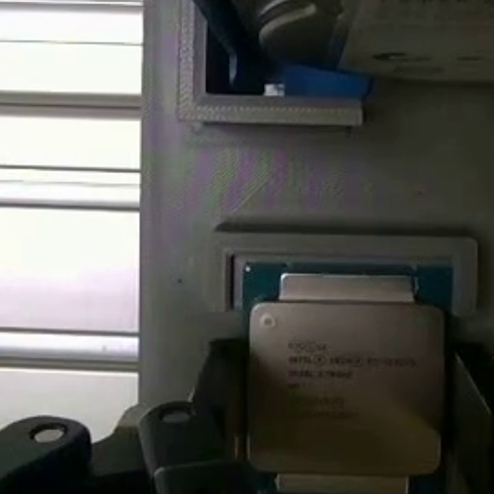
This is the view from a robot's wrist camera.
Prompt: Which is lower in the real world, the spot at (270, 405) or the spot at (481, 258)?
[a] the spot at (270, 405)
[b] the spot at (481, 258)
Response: b

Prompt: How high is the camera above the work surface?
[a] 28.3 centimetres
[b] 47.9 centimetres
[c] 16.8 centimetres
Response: c

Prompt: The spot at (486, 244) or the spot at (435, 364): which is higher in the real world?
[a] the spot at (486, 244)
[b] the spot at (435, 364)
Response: b

